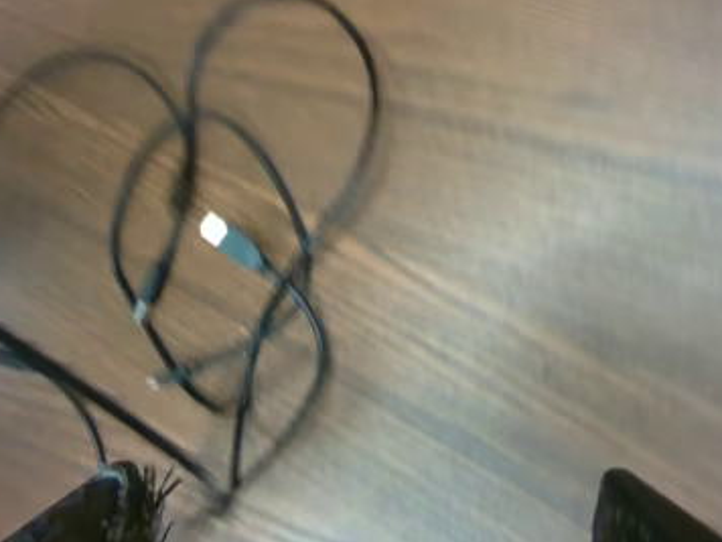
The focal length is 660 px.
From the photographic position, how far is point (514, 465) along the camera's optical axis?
1.154 feet

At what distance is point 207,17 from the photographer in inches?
16.61

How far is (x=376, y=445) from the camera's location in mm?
378

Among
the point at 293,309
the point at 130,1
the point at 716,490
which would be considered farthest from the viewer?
the point at 130,1

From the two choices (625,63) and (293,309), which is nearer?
(625,63)

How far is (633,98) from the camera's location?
334mm

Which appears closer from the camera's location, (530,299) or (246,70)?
(530,299)

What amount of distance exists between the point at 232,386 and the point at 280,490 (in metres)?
0.069

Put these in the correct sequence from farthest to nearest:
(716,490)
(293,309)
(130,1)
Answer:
(130,1), (293,309), (716,490)

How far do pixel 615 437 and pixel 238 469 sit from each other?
22.2 centimetres

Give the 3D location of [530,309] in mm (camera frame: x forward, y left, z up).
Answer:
(350, -91, -21)

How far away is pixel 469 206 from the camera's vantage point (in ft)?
1.189

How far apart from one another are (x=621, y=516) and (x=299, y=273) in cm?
32.2

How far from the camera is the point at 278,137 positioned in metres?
0.403

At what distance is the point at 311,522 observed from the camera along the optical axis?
39.1 centimetres

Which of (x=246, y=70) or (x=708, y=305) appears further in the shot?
(x=246, y=70)

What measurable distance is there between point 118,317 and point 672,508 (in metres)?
0.412

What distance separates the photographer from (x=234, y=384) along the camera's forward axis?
1.346 feet

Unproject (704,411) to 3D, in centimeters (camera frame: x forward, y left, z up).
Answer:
(32.0, -17.1, -6.9)

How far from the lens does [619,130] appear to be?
0.336 m

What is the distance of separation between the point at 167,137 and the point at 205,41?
0.066 meters

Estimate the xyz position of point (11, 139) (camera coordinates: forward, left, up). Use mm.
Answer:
(476, 250, 94)

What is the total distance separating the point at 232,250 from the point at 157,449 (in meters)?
0.138
